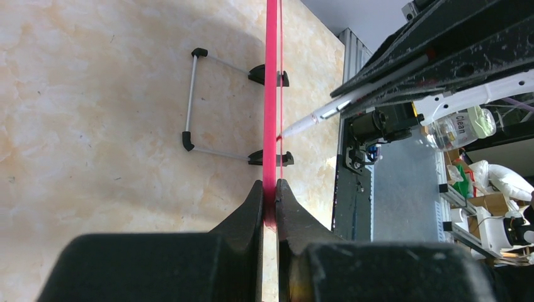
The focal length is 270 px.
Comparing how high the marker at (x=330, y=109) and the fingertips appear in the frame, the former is higher.
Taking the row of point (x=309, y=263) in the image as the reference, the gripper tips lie above it.
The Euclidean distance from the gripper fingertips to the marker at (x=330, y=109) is 8.1 cm.
